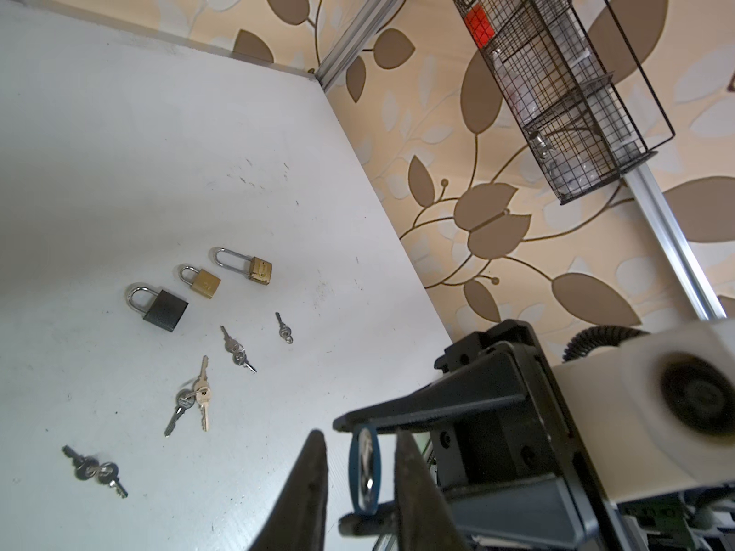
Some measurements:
1. What's the depth to the spot at (306, 384), in centimeters? Round it. Reply in plain English.
Its depth is about 40 cm.
2. Camera-to-spot at (521, 310) range, in centimeters? Round it. Reply in plain English.
67 cm from the camera.
3. How far is the spot at (191, 300) from me, looking through this camera, in centimeters? Round it. Reply in plain English.
Maybe 34 cm.
4. Which is the more distant of the spot at (281, 60) and the spot at (75, 114)? Reply in plain English.
I'd go with the spot at (281, 60).
5. Am I right that the spot at (526, 219) is closer to the camera than the spot at (67, 270), or not?
no
6. Compute the norm of the vector from the spot at (526, 219) to the spot at (67, 270). Measure in centimeters. Round it. Reply in plain English.
Roughly 69 cm.
7. Distance between the spot at (75, 114) and the spot at (306, 384) please
Measure in centimeters. Round it. Reply in plain English.
That's roughly 38 cm.
